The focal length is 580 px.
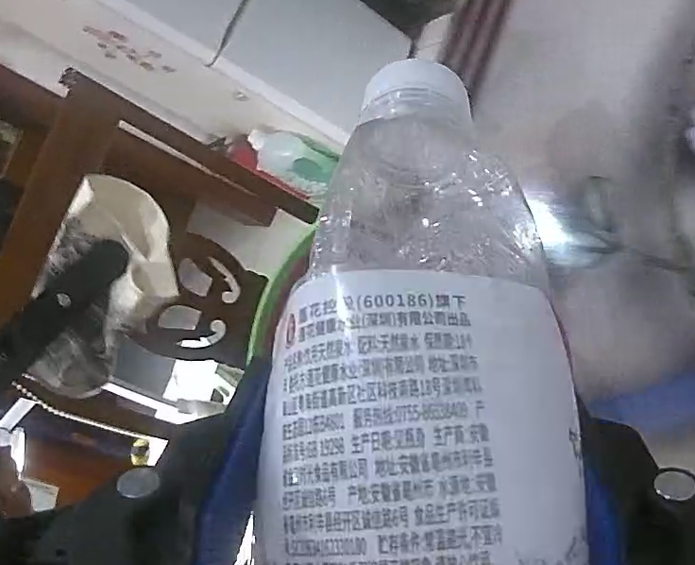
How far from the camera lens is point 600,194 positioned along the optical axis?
213 mm

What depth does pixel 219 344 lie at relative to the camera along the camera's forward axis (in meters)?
0.766

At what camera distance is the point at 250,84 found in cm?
162.5

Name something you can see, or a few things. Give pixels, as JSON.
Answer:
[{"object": "clear plastic bottle", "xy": [413, 415]}]

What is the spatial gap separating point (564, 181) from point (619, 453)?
0.167 m

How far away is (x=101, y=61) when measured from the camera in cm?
174.8

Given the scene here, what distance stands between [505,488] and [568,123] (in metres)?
0.203

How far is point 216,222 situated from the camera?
2783mm

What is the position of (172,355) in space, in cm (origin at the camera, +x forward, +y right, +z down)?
(73.9, -23.1, 9.8)

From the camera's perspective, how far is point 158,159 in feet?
6.820

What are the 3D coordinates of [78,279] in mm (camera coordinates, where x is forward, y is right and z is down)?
(235, -118, 1)

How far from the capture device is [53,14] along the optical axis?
149.3cm

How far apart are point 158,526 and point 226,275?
70.4cm

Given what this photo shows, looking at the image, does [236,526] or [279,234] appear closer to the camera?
[236,526]

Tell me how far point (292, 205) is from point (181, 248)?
0.531 ft

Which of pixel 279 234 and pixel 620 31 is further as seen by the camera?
pixel 279 234

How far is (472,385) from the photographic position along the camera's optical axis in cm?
8.5

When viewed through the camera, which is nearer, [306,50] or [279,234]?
[306,50]
